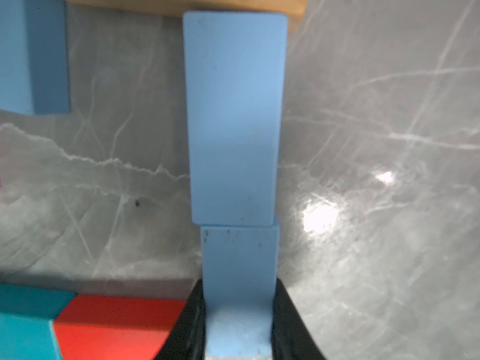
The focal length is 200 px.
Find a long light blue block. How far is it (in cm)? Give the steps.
Position in the image: (238, 250)
Edge pixels: (203, 290), (275, 288)
Span in pixels = √((275 - 203)² + (290 - 288)²) = 72 px
True span ≈ 2.8 cm
Depth = focal length × true span / span in pixels = 200 × 2.8 / 72 = 7.8 cm
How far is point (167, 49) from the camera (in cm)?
6.9
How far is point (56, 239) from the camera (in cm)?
9.3
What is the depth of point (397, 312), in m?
0.095
